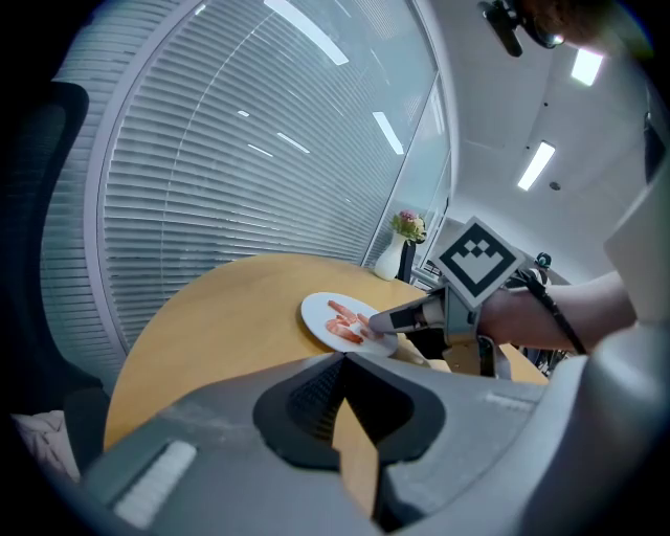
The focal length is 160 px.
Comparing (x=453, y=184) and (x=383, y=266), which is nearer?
(x=383, y=266)

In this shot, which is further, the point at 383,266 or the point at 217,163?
the point at 383,266

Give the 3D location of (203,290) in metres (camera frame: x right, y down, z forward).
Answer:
(-0.170, 0.027, 0.166)

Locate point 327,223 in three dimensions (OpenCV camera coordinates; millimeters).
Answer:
(-38, -182, 615)

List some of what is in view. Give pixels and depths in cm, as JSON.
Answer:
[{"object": "plate", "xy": [313, 308], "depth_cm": 22.2}]

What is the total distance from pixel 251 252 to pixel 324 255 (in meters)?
0.328

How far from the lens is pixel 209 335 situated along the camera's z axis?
0.115 m

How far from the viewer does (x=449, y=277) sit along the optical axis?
136 mm

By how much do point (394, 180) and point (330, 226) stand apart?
532mm

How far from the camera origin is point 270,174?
0.372m

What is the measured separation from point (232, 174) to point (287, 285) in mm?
302

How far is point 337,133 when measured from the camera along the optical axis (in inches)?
17.40

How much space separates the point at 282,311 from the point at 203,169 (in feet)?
1.170

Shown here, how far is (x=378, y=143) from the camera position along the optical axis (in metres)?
0.595

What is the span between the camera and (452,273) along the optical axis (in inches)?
5.33

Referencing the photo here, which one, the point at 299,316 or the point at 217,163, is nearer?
the point at 299,316

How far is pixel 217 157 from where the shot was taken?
0.260 m

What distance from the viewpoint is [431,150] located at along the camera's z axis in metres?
1.035
